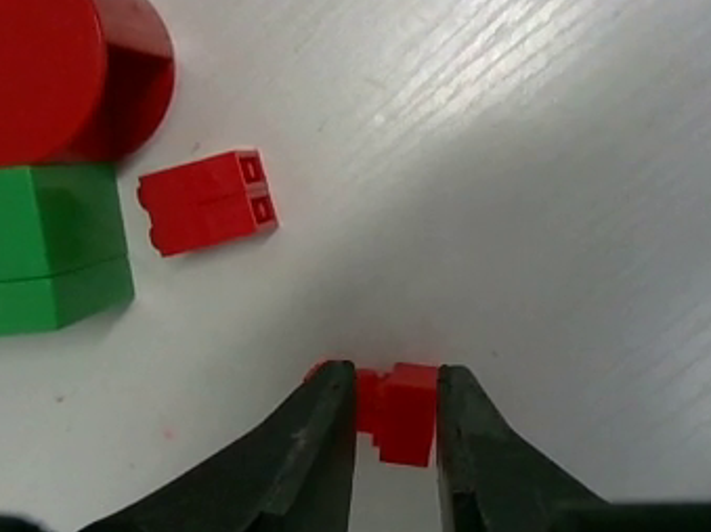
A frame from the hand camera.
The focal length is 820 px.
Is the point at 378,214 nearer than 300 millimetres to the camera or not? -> Yep.
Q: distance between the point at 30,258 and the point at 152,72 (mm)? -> 42
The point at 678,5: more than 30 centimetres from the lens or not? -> Nope.
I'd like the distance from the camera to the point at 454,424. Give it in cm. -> 11.0
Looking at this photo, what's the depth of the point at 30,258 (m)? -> 0.140
